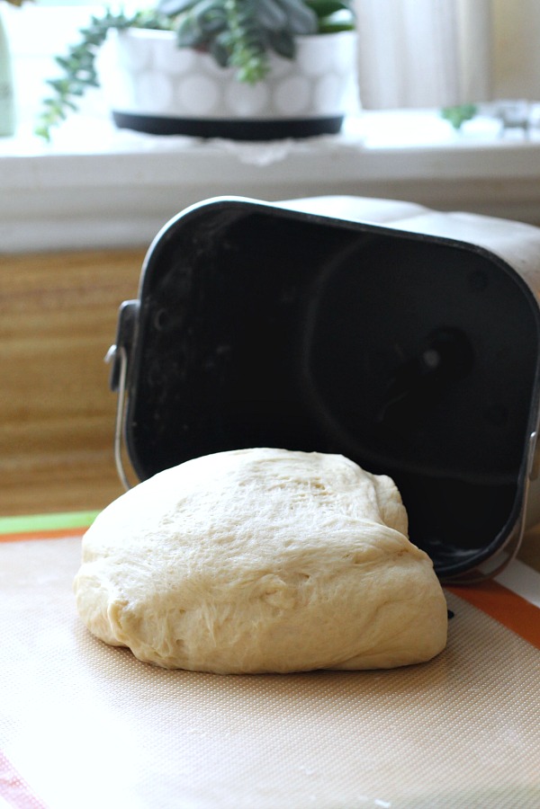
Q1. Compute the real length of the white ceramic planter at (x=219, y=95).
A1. 16.1 cm

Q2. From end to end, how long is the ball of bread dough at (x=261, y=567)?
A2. 17.2 cm

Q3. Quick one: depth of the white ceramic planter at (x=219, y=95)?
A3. 96.3 cm

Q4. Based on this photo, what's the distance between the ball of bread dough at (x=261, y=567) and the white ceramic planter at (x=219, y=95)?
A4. 36.1 cm

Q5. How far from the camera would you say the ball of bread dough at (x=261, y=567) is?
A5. 73.0 cm

